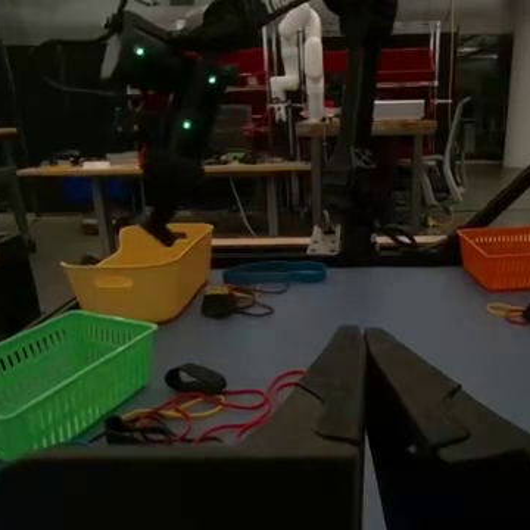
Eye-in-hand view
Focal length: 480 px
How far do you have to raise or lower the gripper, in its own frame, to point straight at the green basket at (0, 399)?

It's 19 cm down in the gripper's frame.

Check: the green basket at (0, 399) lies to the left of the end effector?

Yes.

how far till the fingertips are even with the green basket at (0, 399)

Something like 25 cm.

